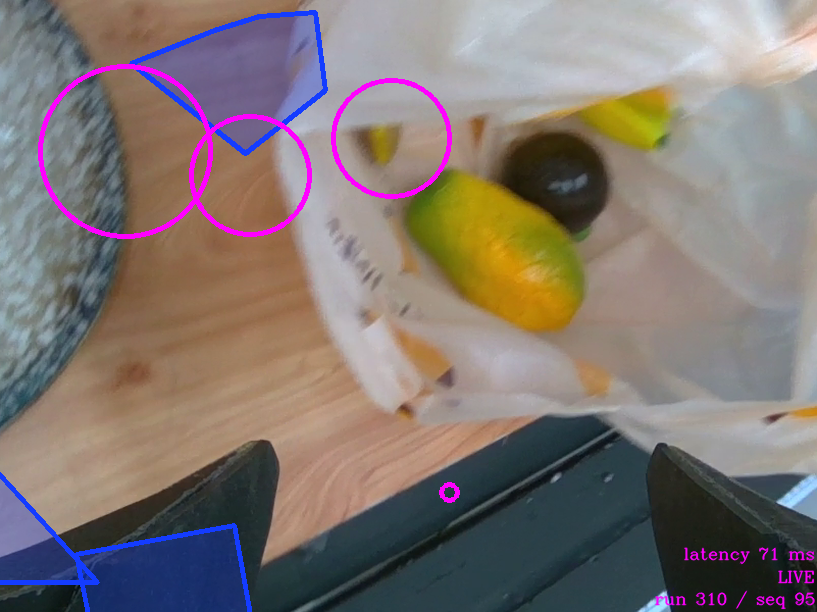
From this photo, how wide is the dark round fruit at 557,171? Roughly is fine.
57 mm
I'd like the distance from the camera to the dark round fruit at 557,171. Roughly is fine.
343 mm
